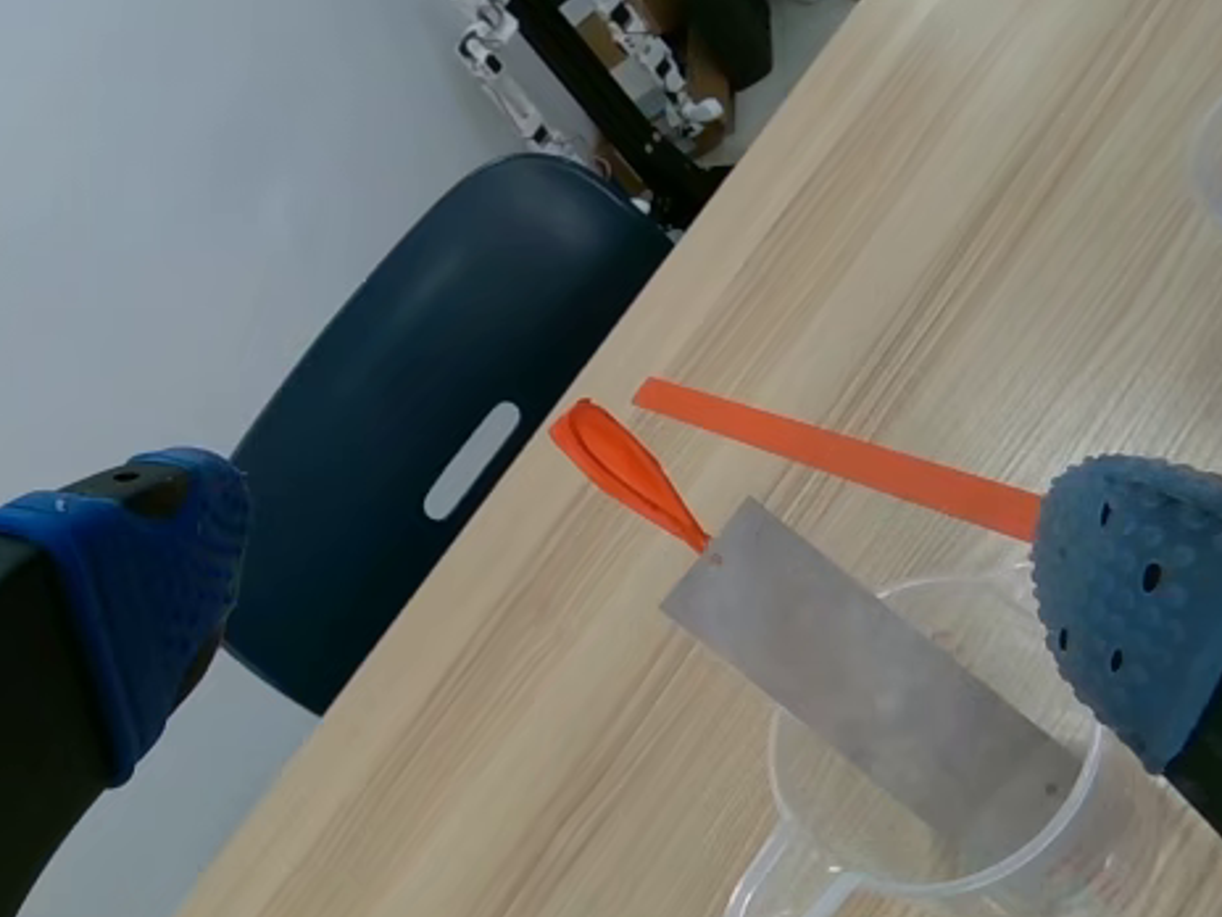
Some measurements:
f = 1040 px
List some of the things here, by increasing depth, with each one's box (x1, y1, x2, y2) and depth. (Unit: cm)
1. gray metal strip: [664, 501, 1080, 859], 30.7 cm
2. orange strip: [550, 401, 711, 553], 31.0 cm
3. orange strip: [635, 379, 1040, 543], 40.1 cm
4. dark blue chair: [226, 155, 672, 714], 78.1 cm

